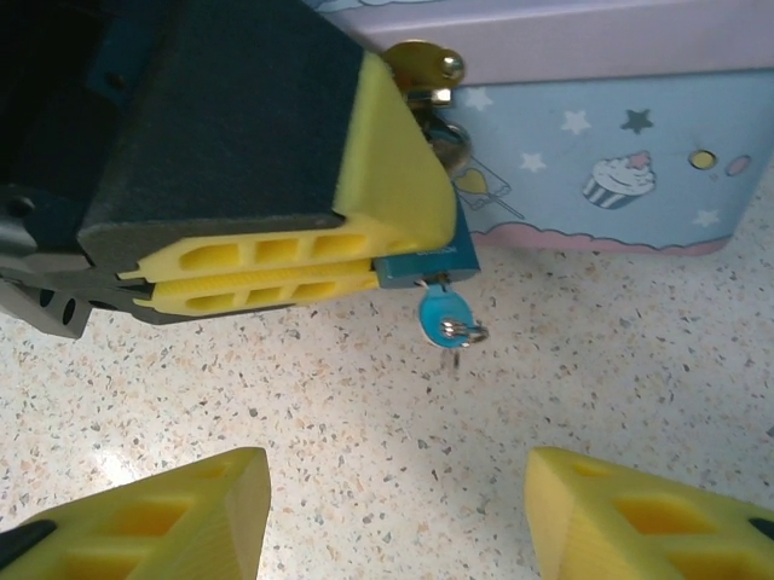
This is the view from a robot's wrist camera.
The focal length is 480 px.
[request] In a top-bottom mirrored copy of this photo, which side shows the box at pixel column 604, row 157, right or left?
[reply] right
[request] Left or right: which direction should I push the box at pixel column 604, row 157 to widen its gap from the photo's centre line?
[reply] right
